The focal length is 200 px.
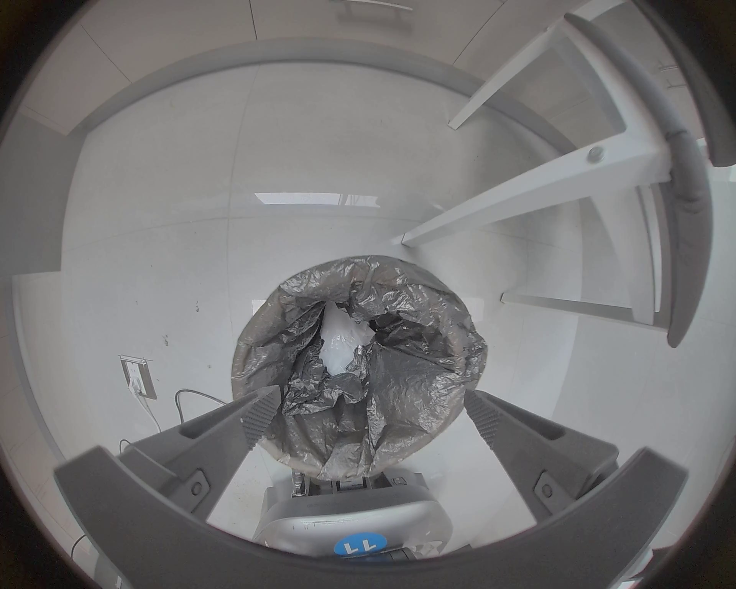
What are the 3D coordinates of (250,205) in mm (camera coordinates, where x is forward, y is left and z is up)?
(345, 236, 181)

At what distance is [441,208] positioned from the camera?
1.408ft

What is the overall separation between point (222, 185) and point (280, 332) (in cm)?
38.2

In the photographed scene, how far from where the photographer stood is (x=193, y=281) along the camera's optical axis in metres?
0.335

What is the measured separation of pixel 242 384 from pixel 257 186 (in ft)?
1.234

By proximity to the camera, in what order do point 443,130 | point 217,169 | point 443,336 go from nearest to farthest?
1. point 443,336
2. point 217,169
3. point 443,130

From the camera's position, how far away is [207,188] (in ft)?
1.042

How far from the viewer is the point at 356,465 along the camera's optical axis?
18.1 centimetres

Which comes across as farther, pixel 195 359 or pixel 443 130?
pixel 443 130

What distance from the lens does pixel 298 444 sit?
0.180 metres

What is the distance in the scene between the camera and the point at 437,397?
19.9 centimetres

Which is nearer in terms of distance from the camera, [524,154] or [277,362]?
[277,362]

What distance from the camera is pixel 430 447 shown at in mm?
523

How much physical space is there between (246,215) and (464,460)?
1.037 m

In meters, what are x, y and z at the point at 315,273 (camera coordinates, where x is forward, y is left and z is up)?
(0.149, 0.040, 0.016)

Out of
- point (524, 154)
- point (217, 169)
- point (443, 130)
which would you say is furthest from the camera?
point (524, 154)

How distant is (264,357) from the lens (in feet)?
0.493

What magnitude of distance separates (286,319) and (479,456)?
92.7cm

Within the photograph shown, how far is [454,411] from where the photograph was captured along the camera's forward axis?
0.627 ft

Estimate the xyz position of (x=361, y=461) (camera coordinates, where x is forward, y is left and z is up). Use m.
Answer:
(0.186, 0.007, -0.192)

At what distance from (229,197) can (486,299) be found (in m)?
0.659

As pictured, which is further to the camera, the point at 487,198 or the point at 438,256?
the point at 438,256

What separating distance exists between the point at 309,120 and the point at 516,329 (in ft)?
2.624
